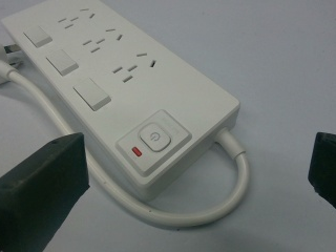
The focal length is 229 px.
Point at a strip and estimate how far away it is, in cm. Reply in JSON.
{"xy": [127, 79], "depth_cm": 16.5}
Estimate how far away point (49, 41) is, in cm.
19.0
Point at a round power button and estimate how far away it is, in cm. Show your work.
Location: (156, 138)
Edge pixels: (147, 144), (163, 129)
Apparent size = sqrt((163 - 147)**2 + (144 - 129)**2) = 22 px
Real size ~ 1.3 cm
Distance from the camera = focal length * real size / apparent size = 229 * 1.3 / 22 = 13.5 cm
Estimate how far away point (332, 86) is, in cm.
19.3
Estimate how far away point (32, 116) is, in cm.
17.9
